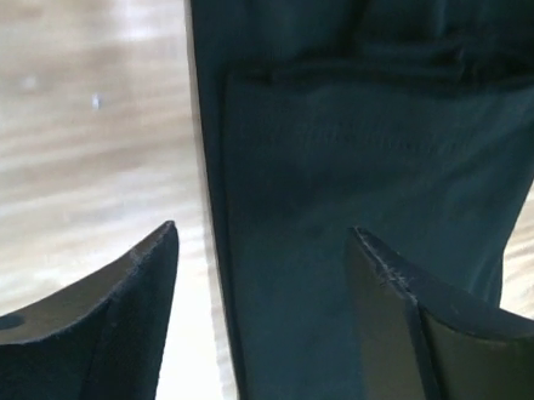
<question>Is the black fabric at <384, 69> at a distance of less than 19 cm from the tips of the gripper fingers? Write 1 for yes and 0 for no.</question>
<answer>1</answer>
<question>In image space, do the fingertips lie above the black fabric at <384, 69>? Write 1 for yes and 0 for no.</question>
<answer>0</answer>
